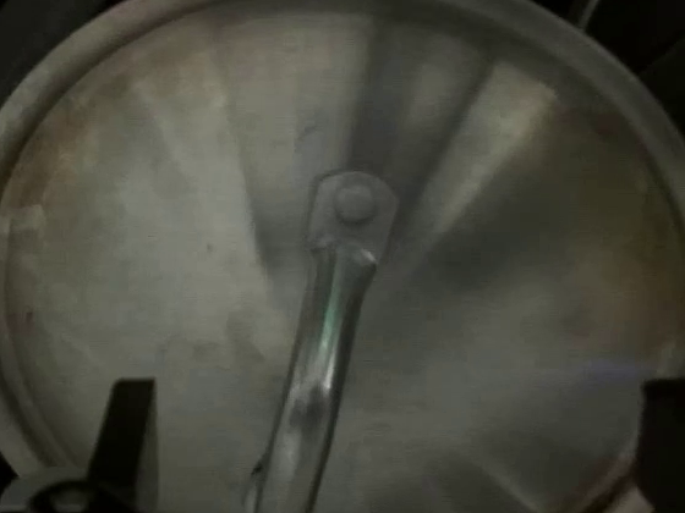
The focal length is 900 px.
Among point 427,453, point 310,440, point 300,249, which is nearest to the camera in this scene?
point 310,440

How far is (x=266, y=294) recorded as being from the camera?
0.22 metres

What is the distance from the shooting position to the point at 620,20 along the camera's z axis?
0.712ft

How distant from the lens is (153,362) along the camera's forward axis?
22.9 centimetres

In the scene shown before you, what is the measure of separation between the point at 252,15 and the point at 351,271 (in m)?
0.06

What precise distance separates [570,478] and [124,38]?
16.2cm

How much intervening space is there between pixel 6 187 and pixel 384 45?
0.327 ft

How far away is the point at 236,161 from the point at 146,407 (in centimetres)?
8.0

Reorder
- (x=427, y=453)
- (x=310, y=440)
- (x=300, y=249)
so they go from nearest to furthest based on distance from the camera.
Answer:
(x=310, y=440)
(x=300, y=249)
(x=427, y=453)

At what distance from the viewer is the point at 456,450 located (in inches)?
9.45

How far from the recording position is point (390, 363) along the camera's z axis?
0.737 feet

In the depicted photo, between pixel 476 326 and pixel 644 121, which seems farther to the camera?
pixel 476 326

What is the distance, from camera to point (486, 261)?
8.40 inches

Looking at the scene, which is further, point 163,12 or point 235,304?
point 235,304

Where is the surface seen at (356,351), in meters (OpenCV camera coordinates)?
(0.003, 0.024, 0.222)

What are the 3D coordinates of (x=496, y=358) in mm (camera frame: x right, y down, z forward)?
(37, 25, 225)

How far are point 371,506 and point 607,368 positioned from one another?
0.07 m

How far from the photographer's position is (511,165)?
0.20m

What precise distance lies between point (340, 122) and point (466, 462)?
100 mm

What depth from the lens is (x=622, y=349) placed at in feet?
0.74

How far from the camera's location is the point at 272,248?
212mm

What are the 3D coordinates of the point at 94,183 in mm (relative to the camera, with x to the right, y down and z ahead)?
(-61, -18, 215)

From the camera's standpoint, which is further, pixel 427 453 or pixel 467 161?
pixel 427 453
